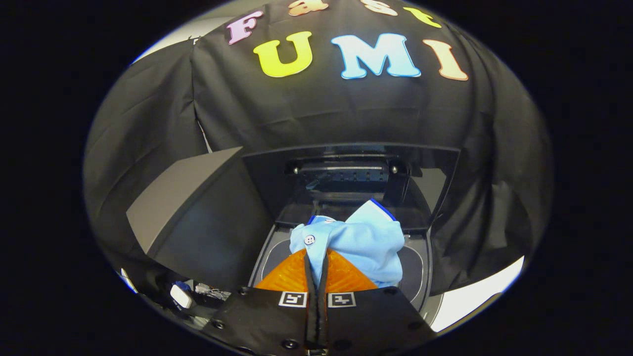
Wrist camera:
distance camera to the point at column 322, row 113:
69 cm.
the point at column 437, row 120 distance from lens:
54 cm.
camera distance the open washer @ column 421, row 277 minus the shirt @ column 358, row 242:
7 cm.
camera depth of the point at column 324, row 176:
27 cm.
shallower of the point at column 273, row 180 and the point at column 409, row 192:
The point at column 409, row 192.
camera range gap the point at column 271, row 135 over the point at column 292, row 172:
52 cm.
